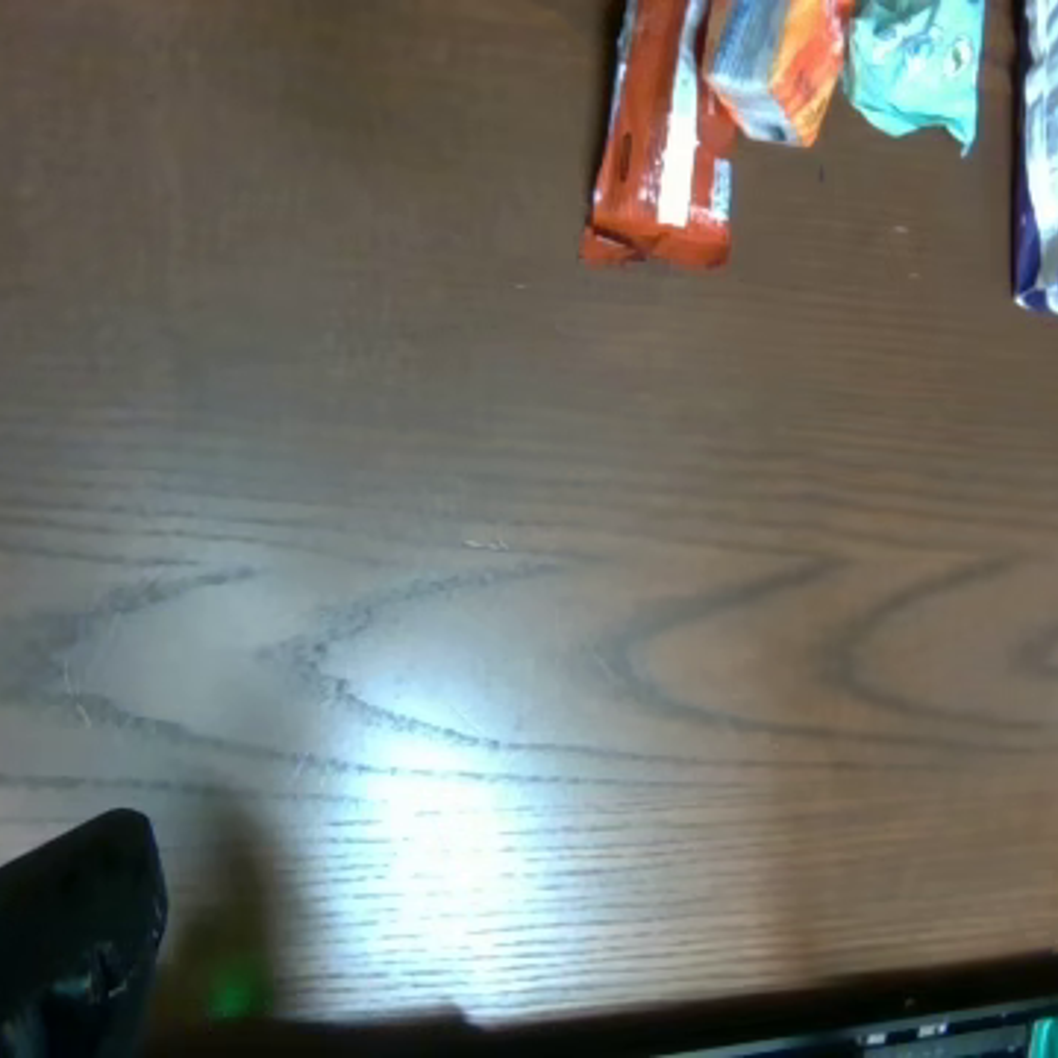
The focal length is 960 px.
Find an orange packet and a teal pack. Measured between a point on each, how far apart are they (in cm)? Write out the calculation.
Orange packet: pixel (665, 177), depth ≈ 30.7 cm
Teal pack: pixel (912, 69), depth ≈ 30.0 cm
Gap in the image plane ≈ 8.4 cm
Depth gap = 30.7 - 30.0 = 0.7 cm
Total distance = √(gap in the image plane² + depth gap²) = √(8.4² + 0.7²) = 8.4 cm
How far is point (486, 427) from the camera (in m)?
0.339
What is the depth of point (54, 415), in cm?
30.4
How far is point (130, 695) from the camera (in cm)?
33.1
